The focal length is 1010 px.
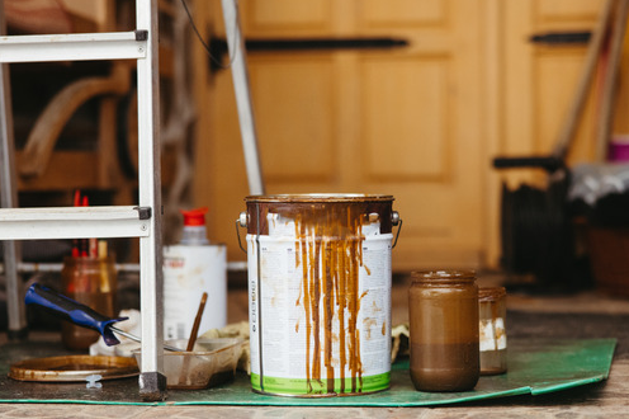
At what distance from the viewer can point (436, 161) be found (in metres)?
3.80

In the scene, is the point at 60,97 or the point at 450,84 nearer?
the point at 60,97

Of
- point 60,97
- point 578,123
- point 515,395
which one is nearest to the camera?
point 515,395

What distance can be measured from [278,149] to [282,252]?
242cm

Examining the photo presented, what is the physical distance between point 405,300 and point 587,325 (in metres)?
0.70

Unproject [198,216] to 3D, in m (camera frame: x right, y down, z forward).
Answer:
(-0.22, 0.01, 1.94)

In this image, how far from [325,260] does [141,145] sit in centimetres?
33

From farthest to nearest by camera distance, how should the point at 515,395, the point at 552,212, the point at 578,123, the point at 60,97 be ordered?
the point at 578,123 > the point at 552,212 > the point at 60,97 > the point at 515,395

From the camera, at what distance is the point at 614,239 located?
9.65 ft

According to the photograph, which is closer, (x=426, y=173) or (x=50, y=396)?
(x=50, y=396)

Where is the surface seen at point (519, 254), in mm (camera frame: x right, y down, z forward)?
(631, 139, 3096)

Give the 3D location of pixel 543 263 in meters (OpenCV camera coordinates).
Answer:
(0.71, 0.17, 3.10)

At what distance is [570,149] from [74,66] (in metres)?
1.86

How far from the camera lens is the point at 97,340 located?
1.99m

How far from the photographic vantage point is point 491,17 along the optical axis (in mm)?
3731

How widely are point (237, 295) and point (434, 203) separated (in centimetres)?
102

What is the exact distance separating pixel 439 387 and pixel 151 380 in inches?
17.1

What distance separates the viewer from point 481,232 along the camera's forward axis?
148 inches

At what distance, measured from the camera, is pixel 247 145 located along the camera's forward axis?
6.82 feet

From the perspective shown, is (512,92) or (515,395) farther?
(512,92)

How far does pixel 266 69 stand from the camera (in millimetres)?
3890

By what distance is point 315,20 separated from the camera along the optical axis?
12.7 ft

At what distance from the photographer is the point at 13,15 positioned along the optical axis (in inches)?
91.7
